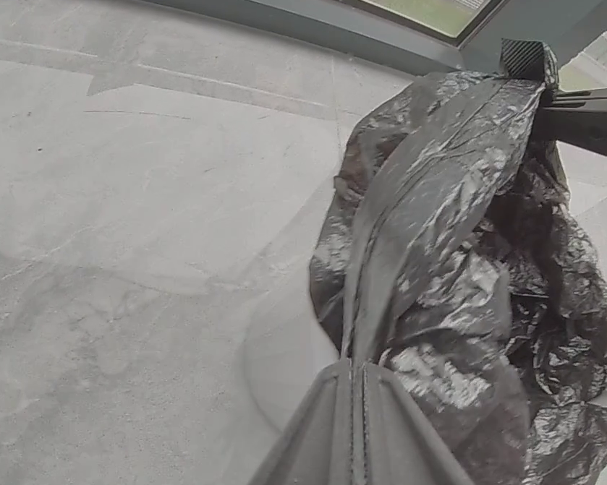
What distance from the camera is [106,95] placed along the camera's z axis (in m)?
0.370

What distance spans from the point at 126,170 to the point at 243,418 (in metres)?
0.262

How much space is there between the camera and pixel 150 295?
34.0cm

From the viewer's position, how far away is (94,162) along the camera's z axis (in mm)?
350

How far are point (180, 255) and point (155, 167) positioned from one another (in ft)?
0.315

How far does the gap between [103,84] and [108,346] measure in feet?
0.897

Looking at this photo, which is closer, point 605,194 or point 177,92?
point 177,92

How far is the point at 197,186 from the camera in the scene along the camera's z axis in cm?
38.6

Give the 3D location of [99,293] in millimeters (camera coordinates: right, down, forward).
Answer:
(-182, 50, 322)

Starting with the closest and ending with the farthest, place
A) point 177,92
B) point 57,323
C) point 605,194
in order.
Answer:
point 57,323, point 177,92, point 605,194

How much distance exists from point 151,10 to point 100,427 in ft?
1.554

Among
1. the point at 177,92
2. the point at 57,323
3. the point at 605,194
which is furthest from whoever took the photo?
the point at 605,194

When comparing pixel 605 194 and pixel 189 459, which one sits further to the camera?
pixel 605 194

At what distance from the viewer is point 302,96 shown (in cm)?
47.3

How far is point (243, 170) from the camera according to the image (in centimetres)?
41.2

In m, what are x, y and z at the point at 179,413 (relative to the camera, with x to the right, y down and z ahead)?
(-0.110, 0.152, 0.320)

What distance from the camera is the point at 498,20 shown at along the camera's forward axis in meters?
0.492

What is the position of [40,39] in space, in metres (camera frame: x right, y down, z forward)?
(-0.319, -0.220, 0.353)

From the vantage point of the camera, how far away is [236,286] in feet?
1.223

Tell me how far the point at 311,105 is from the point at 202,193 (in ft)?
0.641

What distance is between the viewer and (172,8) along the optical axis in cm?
43.3

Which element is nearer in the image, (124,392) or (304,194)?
(124,392)

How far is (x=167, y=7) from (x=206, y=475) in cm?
53.6
